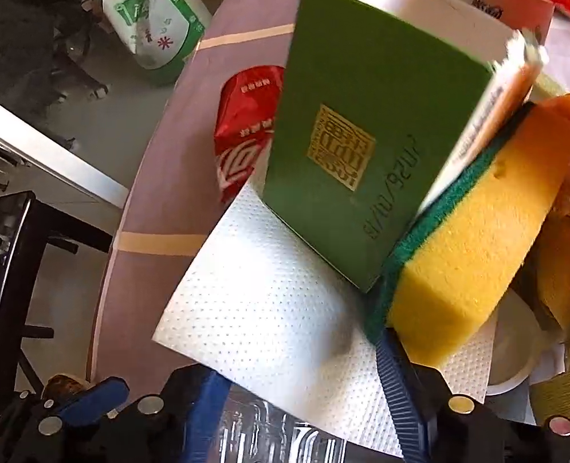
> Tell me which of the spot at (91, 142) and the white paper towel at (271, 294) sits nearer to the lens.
The white paper towel at (271, 294).
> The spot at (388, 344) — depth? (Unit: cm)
10.5 centimetres.
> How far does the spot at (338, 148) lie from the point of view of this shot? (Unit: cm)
10.1 centimetres.
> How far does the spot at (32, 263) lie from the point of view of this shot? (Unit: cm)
51.8 centimetres.
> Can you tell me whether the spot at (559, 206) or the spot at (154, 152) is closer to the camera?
The spot at (559, 206).
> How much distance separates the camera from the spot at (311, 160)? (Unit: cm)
11.1 centimetres.
